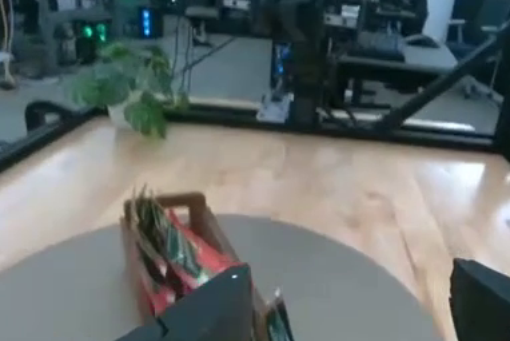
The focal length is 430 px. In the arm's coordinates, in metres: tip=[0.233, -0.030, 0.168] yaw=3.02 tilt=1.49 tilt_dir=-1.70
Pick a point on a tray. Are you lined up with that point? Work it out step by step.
Tray: pixel (178, 266)
Where the gripper would land if it went straight down: below the picture
Error right in the picture ≈ -0.080 m
Error up in the picture ≈ 0.129 m
Picture right, in the arm's axes = (cos(yaw), sin(yaw)) = (cos(3.02), sin(3.02)) = (-0.993, 0.121)
Picture up, in the arm's axes = (-sin(yaw), cos(yaw)) = (-0.121, -0.993)
Move = error right · picture right + error up · picture up = -0.080 · (-0.993, 0.121) + 0.129 · (-0.121, -0.993) = (0.064, -0.138) m
Target = tip + move = (0.233, -0.030) + (0.064, -0.138) = (0.297, -0.168) m
Distance to move = √(0.064² + (-0.138)²) = 0.152 m
Lined up (within 0.02 m)? 0.152 ≥ 0.02, so no
